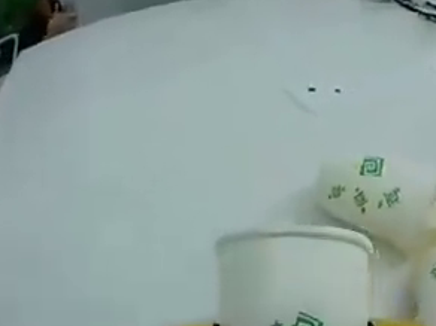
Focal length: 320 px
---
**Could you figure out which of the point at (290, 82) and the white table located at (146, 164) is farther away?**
The point at (290, 82).

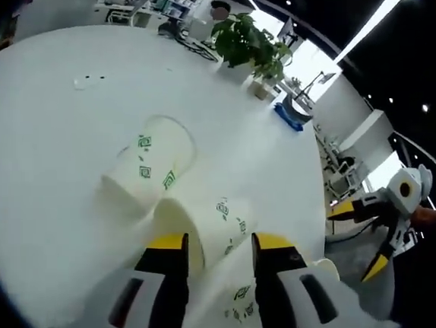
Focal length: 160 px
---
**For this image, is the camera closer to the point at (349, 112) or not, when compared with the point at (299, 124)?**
no

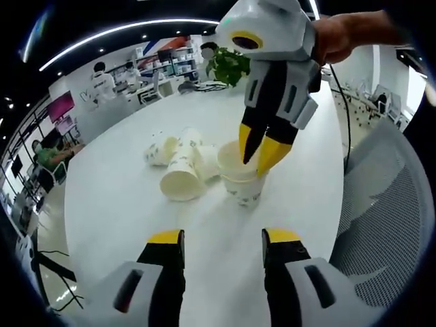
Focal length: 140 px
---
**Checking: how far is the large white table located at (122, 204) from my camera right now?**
Depth: 272 millimetres.

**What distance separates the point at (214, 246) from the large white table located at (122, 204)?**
Just about 236 millimetres.

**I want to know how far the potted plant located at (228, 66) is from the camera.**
653 millimetres from the camera.

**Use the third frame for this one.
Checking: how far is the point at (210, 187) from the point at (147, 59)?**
My estimate is 5648 millimetres.

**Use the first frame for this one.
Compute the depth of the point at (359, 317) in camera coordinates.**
82 millimetres, roughly.

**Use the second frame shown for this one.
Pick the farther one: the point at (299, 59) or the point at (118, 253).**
The point at (299, 59) sits farther back.

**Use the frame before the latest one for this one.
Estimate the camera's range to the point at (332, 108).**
Roughly 3718 millimetres.

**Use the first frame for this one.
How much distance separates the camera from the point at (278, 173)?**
285 millimetres from the camera.

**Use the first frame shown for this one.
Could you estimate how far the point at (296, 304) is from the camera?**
Looks like 82 millimetres.

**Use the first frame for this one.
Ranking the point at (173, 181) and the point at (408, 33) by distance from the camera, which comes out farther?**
The point at (408, 33), I'd say.

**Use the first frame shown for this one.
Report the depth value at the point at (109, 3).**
Somewhere near 730 millimetres.

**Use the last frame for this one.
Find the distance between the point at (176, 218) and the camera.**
The depth is 240 millimetres.

